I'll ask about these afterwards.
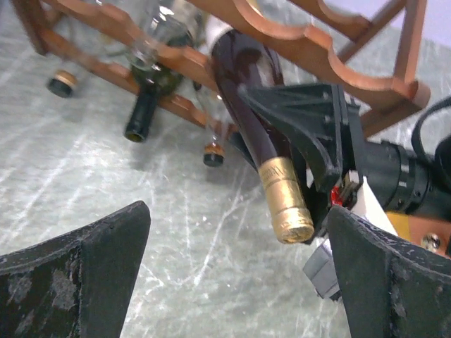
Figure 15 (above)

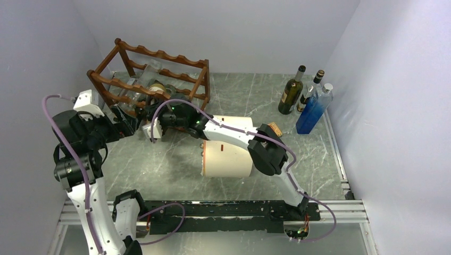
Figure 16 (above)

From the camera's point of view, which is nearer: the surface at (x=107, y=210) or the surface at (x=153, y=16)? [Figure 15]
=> The surface at (x=153, y=16).
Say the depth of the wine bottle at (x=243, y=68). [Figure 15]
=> 29.4 cm.
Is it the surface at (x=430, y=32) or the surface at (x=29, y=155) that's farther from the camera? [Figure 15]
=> The surface at (x=430, y=32).
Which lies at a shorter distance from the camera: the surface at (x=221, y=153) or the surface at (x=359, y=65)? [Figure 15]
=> The surface at (x=221, y=153).
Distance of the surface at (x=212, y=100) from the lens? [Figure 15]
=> 45.2 cm.
